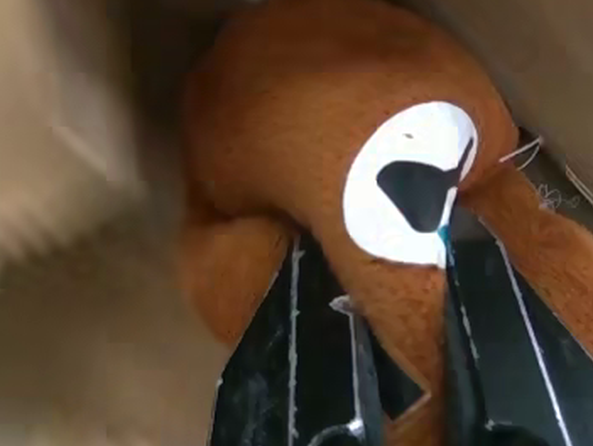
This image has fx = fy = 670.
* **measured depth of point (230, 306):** 89 mm
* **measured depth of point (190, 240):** 102 mm
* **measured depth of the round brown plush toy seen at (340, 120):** 80 mm
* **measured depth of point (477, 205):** 94 mm
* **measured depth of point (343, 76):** 84 mm
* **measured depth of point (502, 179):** 99 mm
